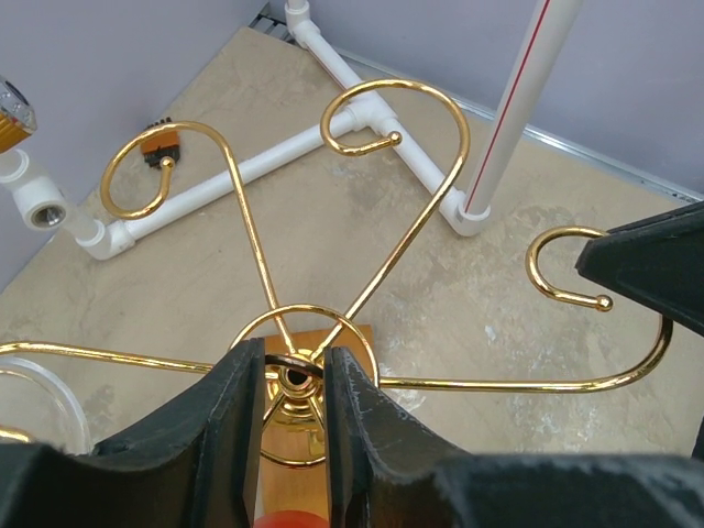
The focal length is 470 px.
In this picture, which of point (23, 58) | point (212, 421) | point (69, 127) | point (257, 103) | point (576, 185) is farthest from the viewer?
point (257, 103)

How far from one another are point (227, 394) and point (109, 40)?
21.64 inches

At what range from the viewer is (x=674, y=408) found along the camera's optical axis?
0.47 meters

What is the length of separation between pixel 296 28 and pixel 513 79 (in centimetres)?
40.9

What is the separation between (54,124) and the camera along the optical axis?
491 mm

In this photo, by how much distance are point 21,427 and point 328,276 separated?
362 mm

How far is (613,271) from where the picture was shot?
0.16m

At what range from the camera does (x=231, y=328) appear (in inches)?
19.74

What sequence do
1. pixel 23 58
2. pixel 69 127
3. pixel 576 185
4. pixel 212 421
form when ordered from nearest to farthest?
1. pixel 212 421
2. pixel 23 58
3. pixel 69 127
4. pixel 576 185

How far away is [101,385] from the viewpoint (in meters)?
0.47

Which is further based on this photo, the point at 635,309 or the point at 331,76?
the point at 331,76

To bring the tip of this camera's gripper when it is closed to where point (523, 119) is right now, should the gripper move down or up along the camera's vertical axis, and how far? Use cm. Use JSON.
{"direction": "up", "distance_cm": 13.6}

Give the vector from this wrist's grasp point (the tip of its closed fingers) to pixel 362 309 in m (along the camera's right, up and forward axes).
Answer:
(0.028, -0.023, 0.362)

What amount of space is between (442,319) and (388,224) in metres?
0.12

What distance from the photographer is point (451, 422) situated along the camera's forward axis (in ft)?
1.53

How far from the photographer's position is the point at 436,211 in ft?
1.84

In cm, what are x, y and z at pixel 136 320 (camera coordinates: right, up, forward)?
(-23.8, -6.3, 50.5)

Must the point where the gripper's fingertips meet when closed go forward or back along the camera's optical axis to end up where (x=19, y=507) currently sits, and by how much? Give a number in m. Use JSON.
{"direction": "back", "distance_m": 0.118}

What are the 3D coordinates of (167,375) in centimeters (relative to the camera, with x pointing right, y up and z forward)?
(-19.3, -11.7, 48.0)

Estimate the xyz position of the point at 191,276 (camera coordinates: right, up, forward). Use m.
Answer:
(-0.183, -0.014, 0.526)

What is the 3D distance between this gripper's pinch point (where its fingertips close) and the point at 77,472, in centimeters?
11.6

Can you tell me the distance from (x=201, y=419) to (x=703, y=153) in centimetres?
66.2

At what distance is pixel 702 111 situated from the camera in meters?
0.53

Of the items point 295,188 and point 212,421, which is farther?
point 295,188

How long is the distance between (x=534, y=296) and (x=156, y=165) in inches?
18.66

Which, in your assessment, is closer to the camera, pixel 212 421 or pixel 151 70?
pixel 212 421

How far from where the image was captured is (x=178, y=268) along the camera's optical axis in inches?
20.83
